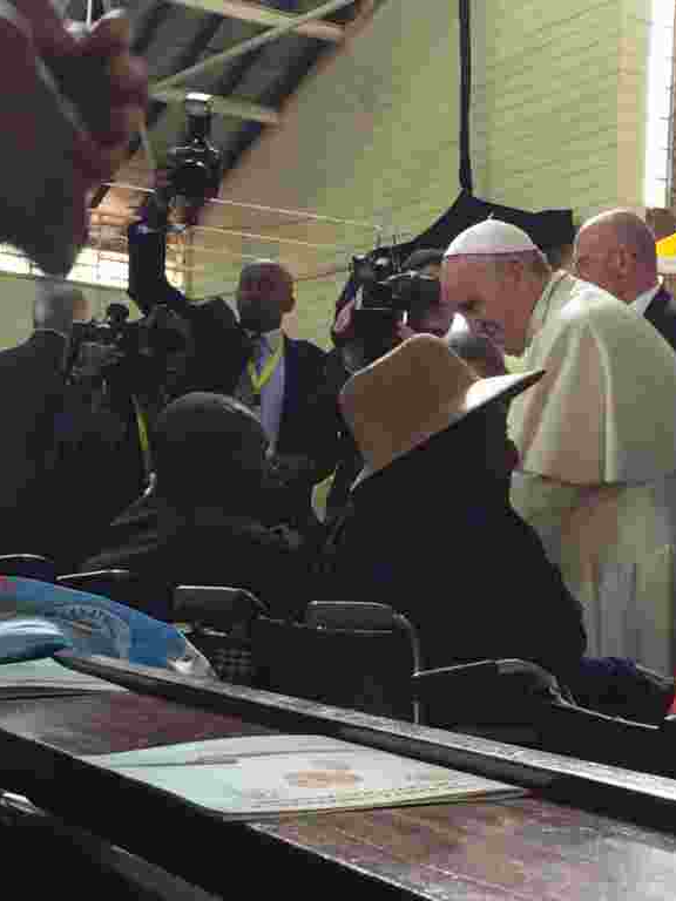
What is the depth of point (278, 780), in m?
0.931
